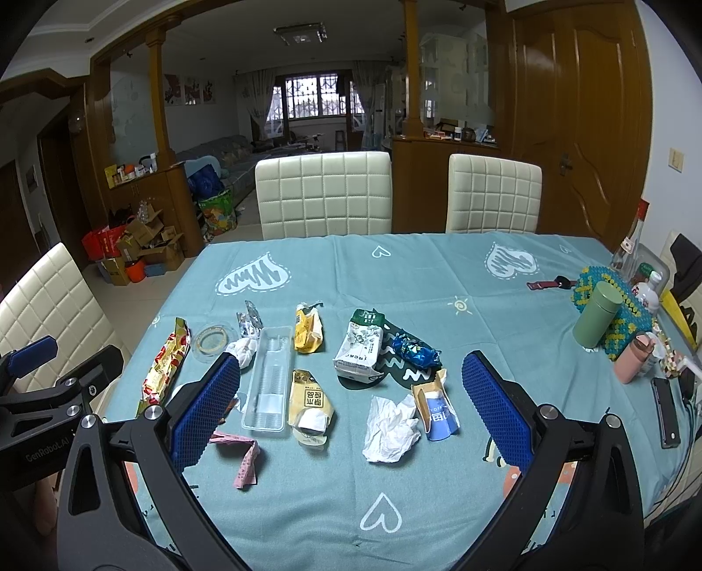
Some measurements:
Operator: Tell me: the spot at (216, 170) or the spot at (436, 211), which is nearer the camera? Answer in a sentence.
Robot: The spot at (436, 211) is nearer.
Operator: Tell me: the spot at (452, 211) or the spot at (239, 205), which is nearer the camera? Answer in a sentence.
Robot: The spot at (452, 211) is nearer.
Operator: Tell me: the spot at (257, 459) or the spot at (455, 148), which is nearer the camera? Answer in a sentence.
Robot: The spot at (257, 459) is nearer.
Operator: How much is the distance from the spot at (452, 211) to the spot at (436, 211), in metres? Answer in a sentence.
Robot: They're about 1.33 meters apart.
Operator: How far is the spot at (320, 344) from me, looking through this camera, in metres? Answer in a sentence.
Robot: That's 0.40 meters.
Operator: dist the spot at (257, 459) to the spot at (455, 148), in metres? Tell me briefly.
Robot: Approximately 2.15 meters.
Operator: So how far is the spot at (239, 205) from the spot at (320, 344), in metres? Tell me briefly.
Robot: Straight line: 3.34 meters.
